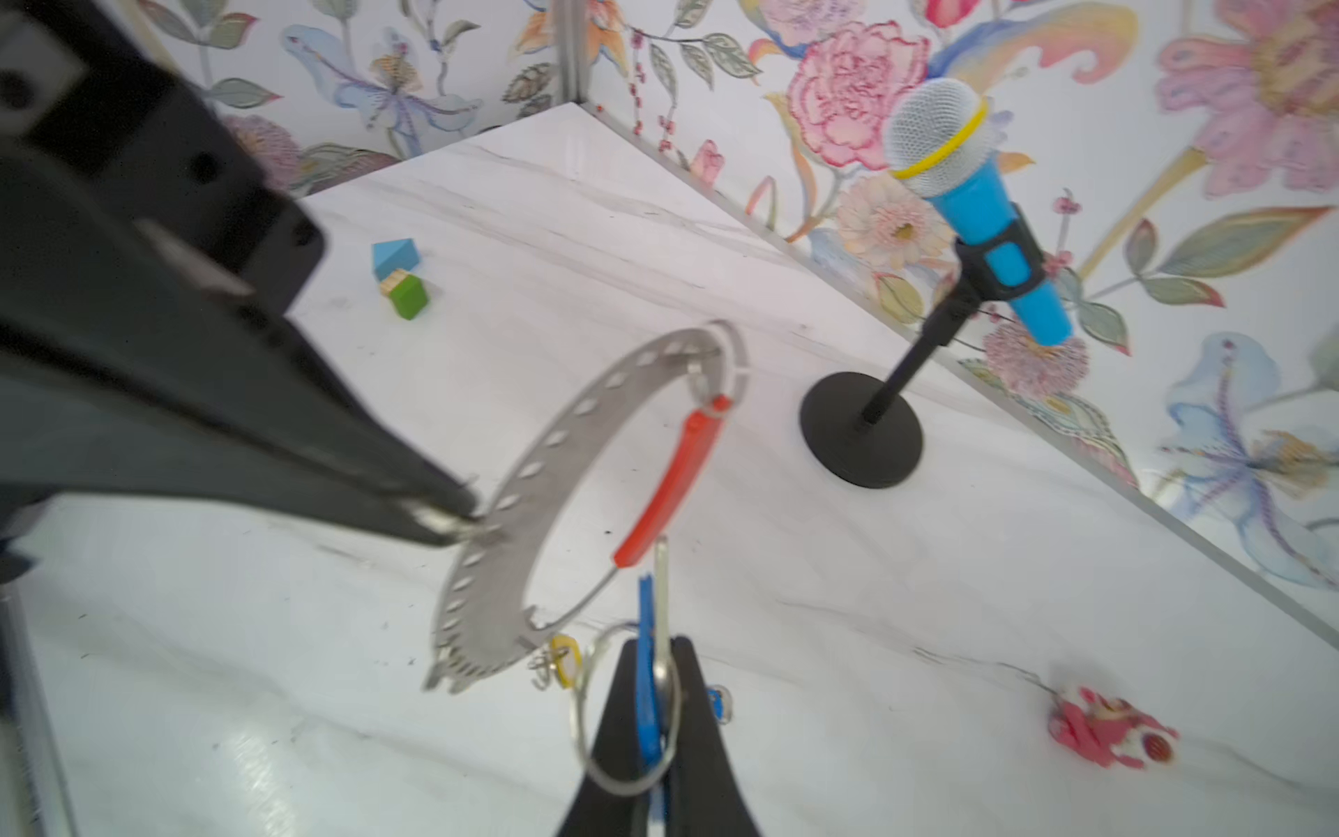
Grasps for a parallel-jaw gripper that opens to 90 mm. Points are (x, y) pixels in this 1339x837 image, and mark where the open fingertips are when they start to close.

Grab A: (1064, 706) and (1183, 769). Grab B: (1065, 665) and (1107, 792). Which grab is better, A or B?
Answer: A

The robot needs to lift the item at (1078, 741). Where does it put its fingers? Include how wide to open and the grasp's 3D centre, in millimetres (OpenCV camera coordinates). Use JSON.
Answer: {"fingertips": [[1094, 679], [1147, 793]], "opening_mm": 56, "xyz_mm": [303, 205, 303]}

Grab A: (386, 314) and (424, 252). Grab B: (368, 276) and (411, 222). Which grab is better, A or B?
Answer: A

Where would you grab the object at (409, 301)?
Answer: [[356, 294], [432, 274]]

